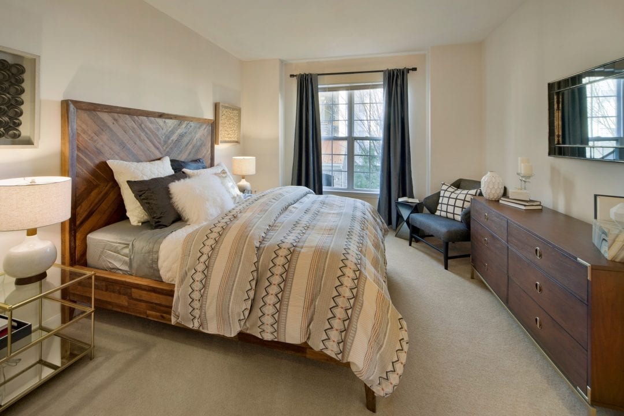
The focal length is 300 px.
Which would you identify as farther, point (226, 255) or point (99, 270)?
point (99, 270)

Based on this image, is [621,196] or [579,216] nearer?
[621,196]

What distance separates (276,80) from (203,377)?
4126 millimetres

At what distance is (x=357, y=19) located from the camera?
324 centimetres

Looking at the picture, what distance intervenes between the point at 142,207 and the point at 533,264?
8.78 ft

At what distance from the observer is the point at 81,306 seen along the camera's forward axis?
5.83 feet

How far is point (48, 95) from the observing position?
2021 mm

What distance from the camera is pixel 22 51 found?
1.85 metres

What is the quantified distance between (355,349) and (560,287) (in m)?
1.10

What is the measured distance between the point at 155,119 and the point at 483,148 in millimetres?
3915

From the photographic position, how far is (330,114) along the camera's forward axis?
490 cm

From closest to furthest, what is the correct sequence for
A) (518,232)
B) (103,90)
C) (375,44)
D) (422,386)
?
1. (422,386)
2. (518,232)
3. (103,90)
4. (375,44)

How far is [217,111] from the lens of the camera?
402 cm

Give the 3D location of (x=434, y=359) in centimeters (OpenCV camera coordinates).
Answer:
(73, 91, 181)

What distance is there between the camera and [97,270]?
211cm

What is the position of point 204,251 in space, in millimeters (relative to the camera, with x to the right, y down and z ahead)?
(-620, 252, 1746)

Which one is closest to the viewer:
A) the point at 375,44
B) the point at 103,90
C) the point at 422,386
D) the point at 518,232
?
the point at 422,386

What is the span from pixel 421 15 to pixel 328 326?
10.7 ft

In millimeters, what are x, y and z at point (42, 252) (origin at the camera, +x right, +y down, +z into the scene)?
(-1514, 251, 1694)

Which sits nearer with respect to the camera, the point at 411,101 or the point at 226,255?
the point at 226,255

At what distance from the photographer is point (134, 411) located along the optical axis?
1.44 meters

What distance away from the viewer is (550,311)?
63.8 inches

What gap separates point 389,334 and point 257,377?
0.79 metres
